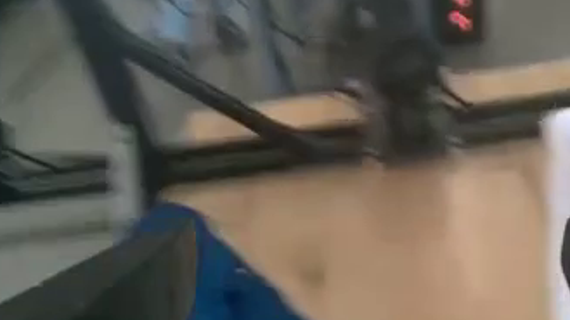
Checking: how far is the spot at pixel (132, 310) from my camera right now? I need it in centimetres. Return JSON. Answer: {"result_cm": 8.4}
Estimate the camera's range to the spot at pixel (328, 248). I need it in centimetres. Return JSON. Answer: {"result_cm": 63.4}
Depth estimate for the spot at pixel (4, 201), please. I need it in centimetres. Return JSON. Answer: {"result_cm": 85.6}
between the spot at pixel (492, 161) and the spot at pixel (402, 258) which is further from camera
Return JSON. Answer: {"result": "spot at pixel (492, 161)"}
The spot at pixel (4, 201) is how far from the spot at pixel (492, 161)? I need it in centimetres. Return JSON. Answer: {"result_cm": 69.5}
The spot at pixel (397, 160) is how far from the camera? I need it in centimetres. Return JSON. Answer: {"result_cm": 73.5}
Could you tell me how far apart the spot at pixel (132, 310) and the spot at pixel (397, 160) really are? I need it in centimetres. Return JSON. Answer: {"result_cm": 67.4}
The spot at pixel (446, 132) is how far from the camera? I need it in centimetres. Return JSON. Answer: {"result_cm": 72.6}
